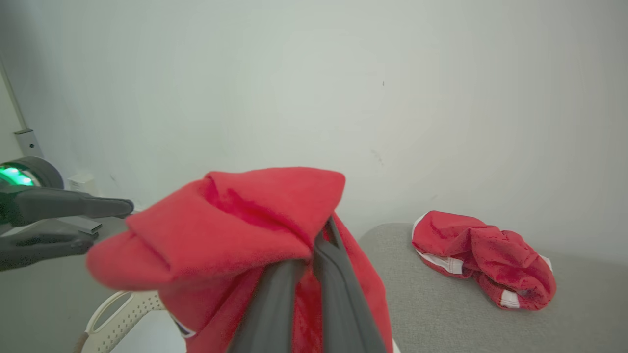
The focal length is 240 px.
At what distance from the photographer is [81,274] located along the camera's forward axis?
70.8 centimetres

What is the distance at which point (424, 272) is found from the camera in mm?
372

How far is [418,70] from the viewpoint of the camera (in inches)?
19.33

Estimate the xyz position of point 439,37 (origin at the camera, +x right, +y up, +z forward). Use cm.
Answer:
(25.1, 31.3, 45.5)

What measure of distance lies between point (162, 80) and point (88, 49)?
0.267 metres

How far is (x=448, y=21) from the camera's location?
439 millimetres

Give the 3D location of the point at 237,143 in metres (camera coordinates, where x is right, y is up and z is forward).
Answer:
(-0.215, 0.147, 0.675)

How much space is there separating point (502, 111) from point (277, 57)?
507 millimetres

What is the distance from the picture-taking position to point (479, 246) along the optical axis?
0.301 m

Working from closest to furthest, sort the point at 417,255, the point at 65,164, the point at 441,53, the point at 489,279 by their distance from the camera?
the point at 489,279 → the point at 417,255 → the point at 441,53 → the point at 65,164

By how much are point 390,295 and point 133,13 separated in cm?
87.4

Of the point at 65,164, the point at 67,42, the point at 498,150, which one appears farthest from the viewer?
the point at 65,164

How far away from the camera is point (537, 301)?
0.284 m

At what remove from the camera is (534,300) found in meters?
0.288

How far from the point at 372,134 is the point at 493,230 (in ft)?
1.130

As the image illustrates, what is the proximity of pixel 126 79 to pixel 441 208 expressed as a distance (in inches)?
37.62

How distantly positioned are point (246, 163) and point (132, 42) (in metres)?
0.440

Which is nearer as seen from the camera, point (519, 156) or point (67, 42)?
point (519, 156)

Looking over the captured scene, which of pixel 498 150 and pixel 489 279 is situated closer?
pixel 489 279

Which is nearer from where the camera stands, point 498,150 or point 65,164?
point 498,150

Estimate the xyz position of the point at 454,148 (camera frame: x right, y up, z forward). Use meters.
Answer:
(0.326, 0.109, 0.542)

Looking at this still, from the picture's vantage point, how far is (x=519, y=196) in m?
0.551

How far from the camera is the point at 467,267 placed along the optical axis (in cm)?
34.7
